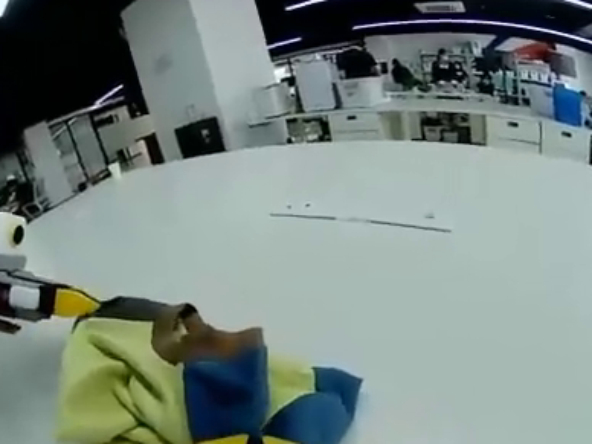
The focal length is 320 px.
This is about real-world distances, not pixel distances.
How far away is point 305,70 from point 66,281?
2354 millimetres

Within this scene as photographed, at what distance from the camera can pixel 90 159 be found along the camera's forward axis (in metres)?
5.055

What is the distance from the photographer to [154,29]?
2706 millimetres

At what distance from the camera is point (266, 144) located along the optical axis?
309.6 cm

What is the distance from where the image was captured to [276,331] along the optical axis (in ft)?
0.922

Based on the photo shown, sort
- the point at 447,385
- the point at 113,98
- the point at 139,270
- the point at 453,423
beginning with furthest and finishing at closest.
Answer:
the point at 113,98 → the point at 139,270 → the point at 447,385 → the point at 453,423

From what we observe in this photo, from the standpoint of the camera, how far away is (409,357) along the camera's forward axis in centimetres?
22.6

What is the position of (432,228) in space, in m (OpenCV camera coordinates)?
(0.184, 0.002, 0.408)

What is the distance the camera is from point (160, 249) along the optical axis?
50.4 cm

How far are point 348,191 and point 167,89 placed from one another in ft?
10.124

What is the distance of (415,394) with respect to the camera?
0.636 ft

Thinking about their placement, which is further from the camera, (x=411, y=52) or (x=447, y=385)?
(x=411, y=52)

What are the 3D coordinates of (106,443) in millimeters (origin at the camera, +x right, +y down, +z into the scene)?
(-121, 140, 144)

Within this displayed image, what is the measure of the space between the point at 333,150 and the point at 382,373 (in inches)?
30.74

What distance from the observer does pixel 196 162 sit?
48.55 inches

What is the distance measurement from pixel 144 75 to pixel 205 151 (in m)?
1.350

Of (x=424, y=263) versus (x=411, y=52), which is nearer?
(x=424, y=263)

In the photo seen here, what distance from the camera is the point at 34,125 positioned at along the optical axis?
14.029 ft

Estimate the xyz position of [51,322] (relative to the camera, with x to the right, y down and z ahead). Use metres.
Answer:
(-0.356, 0.133, 0.353)

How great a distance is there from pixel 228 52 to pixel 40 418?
3.297 metres

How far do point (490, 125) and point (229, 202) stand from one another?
2071 millimetres

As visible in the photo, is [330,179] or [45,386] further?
[330,179]

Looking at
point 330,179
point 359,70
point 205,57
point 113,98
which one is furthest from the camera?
point 113,98
